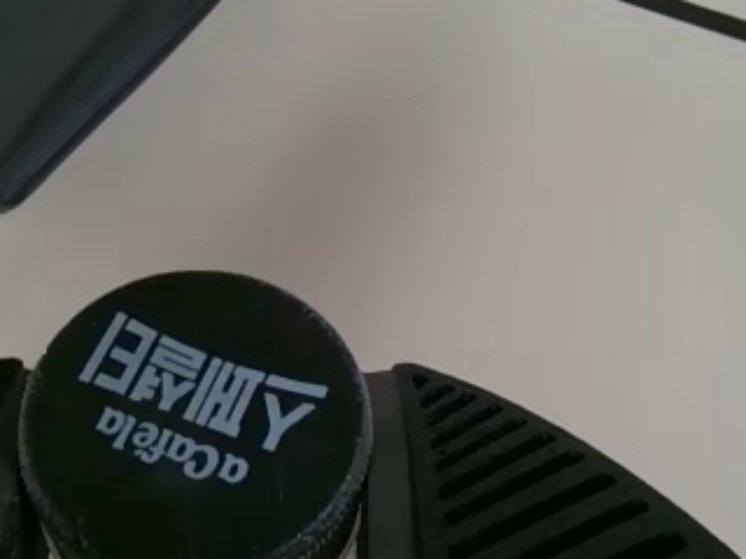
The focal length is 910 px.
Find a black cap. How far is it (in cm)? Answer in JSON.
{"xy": [194, 411], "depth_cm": 10.3}
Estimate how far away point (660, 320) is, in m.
0.368
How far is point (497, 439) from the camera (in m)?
0.106
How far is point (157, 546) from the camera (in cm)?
9.4
